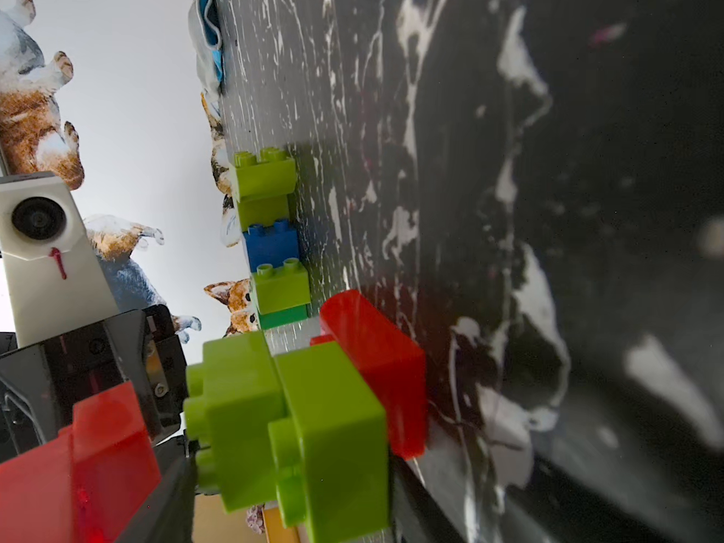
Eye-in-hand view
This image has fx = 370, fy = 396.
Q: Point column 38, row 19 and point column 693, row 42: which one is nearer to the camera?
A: point column 693, row 42
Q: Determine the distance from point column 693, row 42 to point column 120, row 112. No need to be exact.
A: ~32 in
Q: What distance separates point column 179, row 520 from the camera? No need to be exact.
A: ~3 in
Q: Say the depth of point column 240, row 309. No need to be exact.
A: ~31 in
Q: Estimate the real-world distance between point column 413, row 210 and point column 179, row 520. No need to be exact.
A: ~3 in
